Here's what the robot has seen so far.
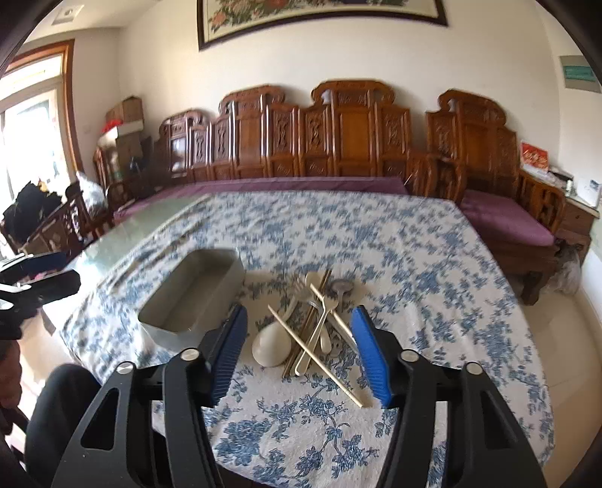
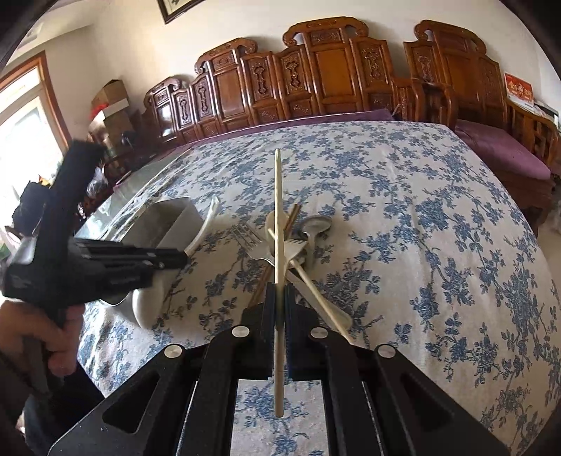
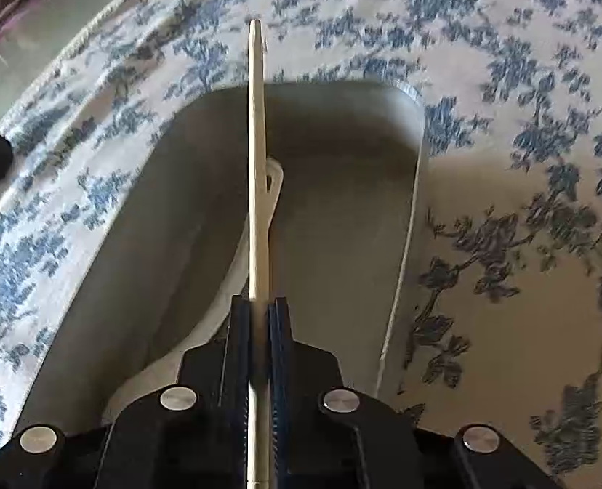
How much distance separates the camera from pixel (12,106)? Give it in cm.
42.4
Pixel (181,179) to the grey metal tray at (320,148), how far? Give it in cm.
7.3
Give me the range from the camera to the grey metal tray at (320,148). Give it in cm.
23.0
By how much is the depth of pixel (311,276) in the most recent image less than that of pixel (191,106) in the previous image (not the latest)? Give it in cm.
116.9
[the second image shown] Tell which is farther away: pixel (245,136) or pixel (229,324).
pixel (245,136)
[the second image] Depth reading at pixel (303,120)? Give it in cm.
111.1
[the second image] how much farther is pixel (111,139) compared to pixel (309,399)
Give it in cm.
126.3
